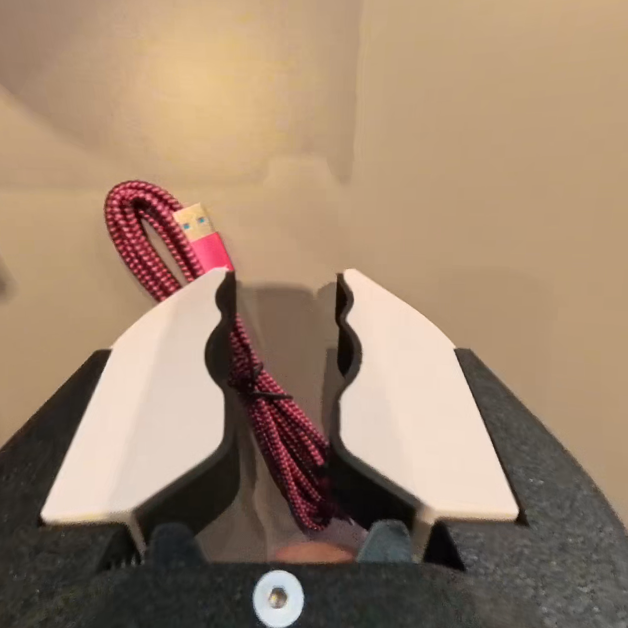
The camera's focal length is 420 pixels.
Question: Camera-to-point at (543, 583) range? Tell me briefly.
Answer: 2.3 inches or so.

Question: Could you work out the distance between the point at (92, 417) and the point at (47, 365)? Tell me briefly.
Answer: Around 4.6 inches, point to point.

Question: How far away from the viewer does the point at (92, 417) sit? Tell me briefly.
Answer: About 3.0 inches from the camera.

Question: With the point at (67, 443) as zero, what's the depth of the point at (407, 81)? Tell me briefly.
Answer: I'd say 3.8 inches.

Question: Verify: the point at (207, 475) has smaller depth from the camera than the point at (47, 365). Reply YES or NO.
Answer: YES.

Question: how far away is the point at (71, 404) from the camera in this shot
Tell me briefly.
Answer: That's 3.1 inches.

